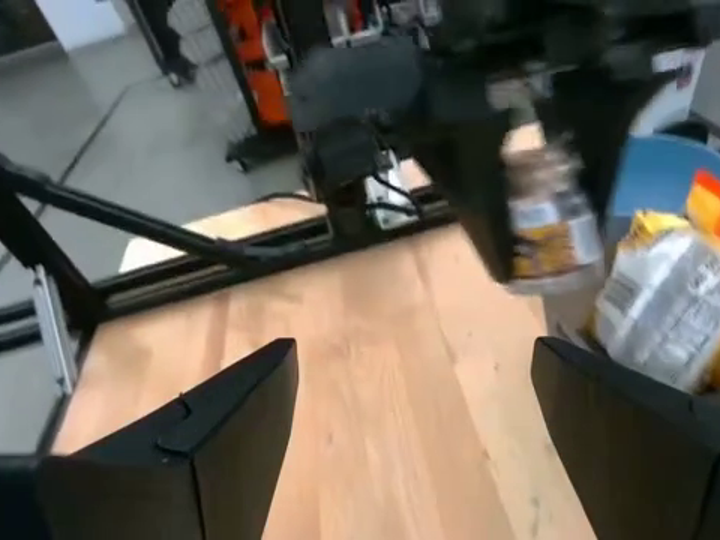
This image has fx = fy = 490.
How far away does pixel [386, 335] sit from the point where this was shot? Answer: ~0.510 m
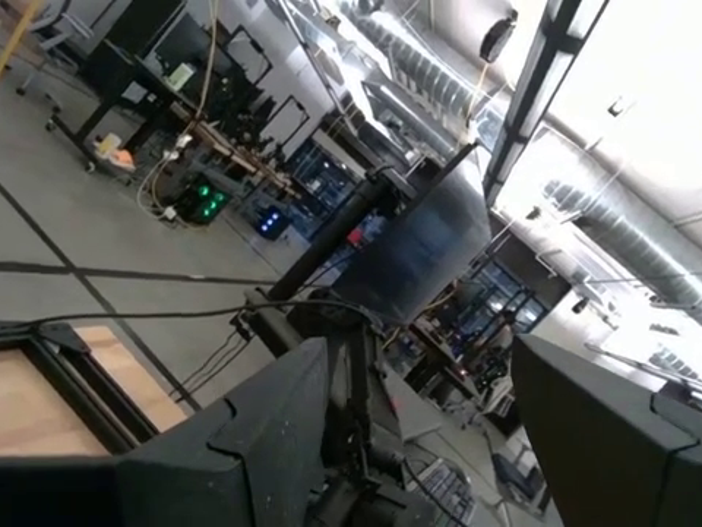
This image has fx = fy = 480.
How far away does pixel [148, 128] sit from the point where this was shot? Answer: ~4.282 m
